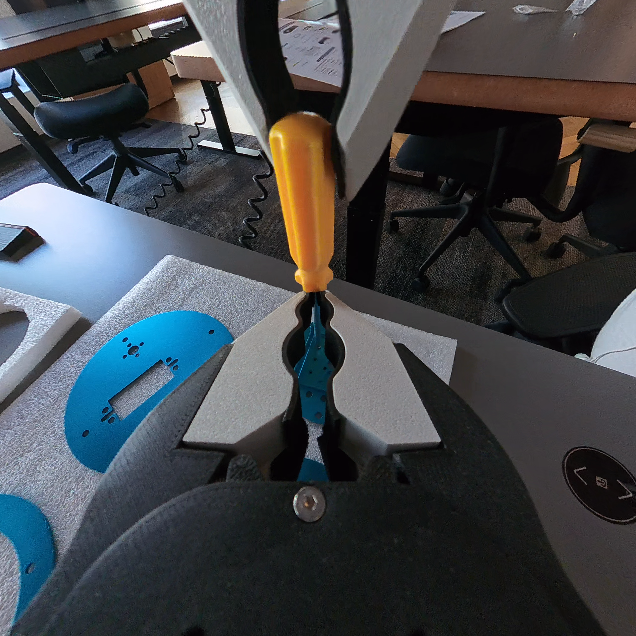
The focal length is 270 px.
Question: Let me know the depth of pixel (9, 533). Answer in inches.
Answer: 5.7 inches or so.

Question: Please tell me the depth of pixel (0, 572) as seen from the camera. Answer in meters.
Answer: The depth is 0.138 meters.

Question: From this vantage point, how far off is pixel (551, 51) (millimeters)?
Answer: That's 346 millimeters.

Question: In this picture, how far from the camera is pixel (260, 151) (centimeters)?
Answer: Depth: 161.1 centimeters.

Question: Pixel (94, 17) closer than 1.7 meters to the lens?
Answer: yes

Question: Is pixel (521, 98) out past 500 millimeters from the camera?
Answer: no

